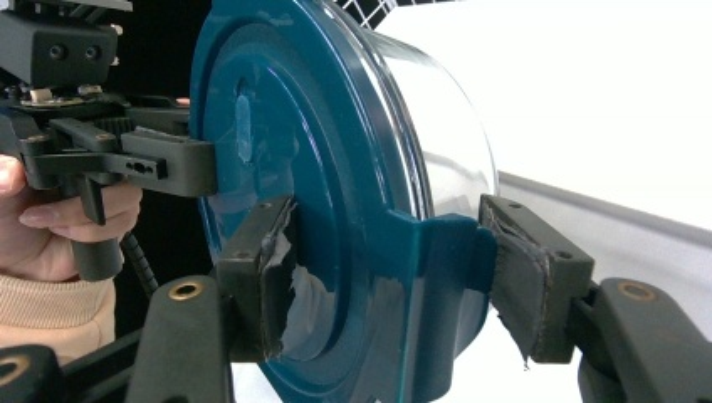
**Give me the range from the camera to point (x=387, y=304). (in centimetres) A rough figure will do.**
It's 8 centimetres away.

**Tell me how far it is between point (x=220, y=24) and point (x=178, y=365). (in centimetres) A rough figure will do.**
approx 11 centimetres

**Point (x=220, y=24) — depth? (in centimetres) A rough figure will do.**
12 centimetres.

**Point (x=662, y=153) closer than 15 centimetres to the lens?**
No.

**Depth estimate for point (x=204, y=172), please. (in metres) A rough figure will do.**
It's 0.16 metres away.

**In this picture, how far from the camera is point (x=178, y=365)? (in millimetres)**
The depth is 48 millimetres.

